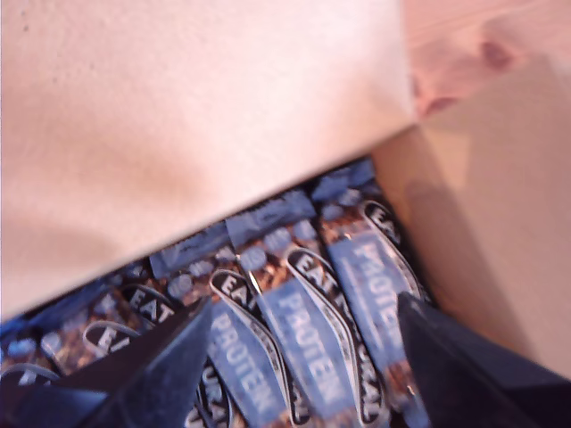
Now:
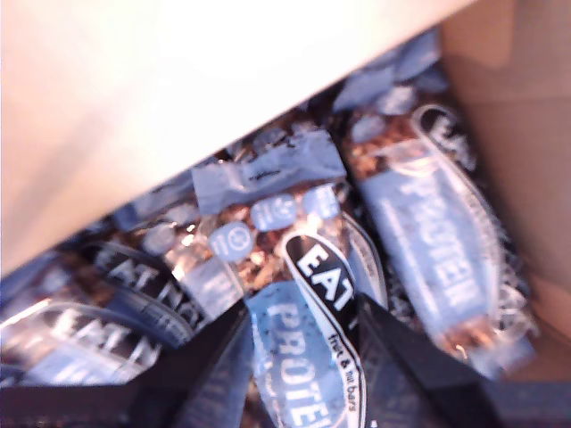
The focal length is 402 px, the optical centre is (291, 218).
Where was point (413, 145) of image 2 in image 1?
[361, 224]
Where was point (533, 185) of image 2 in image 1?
[436, 251]
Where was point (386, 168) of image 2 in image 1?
[344, 238]
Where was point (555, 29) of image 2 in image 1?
[426, 153]
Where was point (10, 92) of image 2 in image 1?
[169, 152]
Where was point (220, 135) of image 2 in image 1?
[257, 187]
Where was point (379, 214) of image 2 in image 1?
[341, 269]
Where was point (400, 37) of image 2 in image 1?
[348, 150]
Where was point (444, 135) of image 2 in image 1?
[380, 219]
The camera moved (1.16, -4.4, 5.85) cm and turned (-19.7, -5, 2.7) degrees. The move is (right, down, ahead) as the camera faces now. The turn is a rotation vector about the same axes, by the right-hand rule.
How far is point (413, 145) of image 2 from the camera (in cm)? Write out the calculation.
Match in image 1: (361, 224)
Lens distortion: small
Without the rotation = (361, 224) rotated by (19.7, 5, -2.7) degrees = (400, 75)
Shift in y = 75 − 145 = -70 px
Pixels from centre = 75 − 218 = -143 px
Depth = (focal length × move down − pixels from centre × move ahead) / shift = (402 × (-4.4) − (-143) × 5.85) / (-70) = (-1768.8 − (-836.55)) / (-70) = -932.25 / (-70) = 13.3 cm
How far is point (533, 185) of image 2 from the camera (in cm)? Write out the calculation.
Match in image 1: (436, 251)
Lens distortion: small
Without the rotation = (436, 251) rotated by (19.7, 5, -2.7) degrees = (481, 100)
Shift in y = 100 − 185 = -85 px
Pixels from centre = 100 − 218 = -118 px
Depth = (focal length × move down − pixels from centre × move ahead) / shift = (402 × (-4.4) − (-118) × 5.85) / (-85) = (-1768.8 − (-690.3)) / (-85) = -1078.5 / (-85) = 12.7 cm
